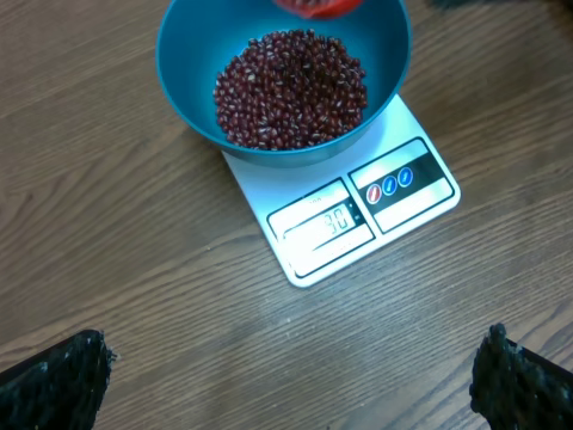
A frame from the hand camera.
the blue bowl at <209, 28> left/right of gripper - Left
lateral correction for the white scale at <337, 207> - 0.031m to the right
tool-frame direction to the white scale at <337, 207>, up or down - Down
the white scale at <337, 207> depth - 0.303m
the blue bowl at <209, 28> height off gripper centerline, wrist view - 0.071m up
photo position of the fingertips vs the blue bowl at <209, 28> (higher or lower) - Lower
